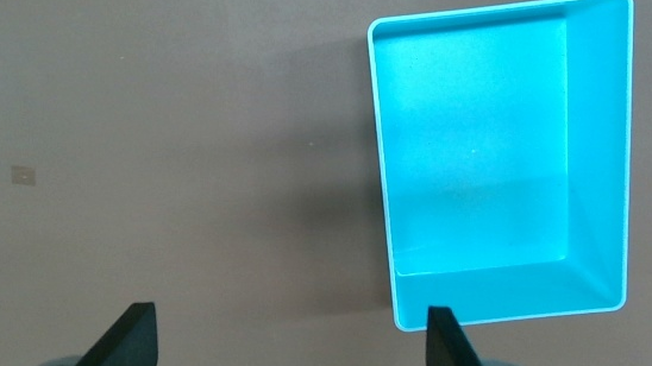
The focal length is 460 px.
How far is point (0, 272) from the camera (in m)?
0.585
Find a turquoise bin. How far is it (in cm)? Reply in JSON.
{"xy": [502, 101], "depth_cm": 52.8}
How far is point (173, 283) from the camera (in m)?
0.584
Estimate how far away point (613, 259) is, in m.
0.474
